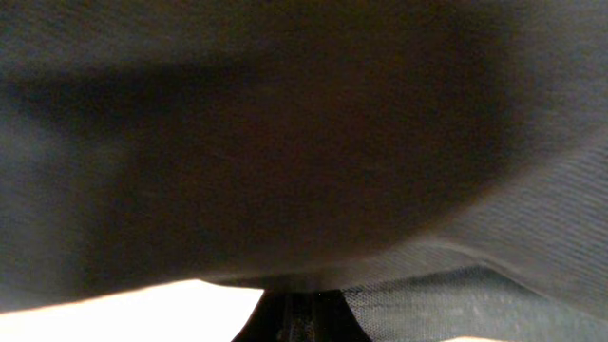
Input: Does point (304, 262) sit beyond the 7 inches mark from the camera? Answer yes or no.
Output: No
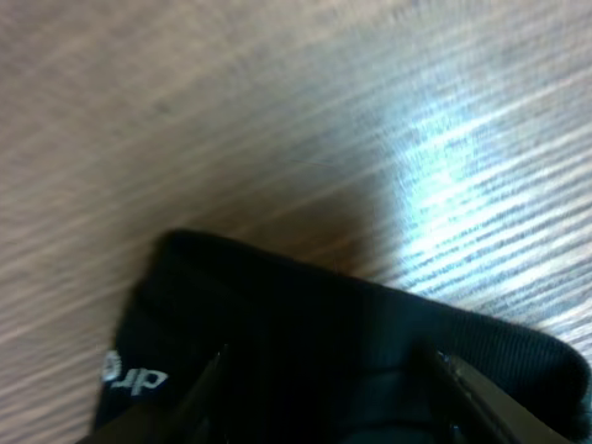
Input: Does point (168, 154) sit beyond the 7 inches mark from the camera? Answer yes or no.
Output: No
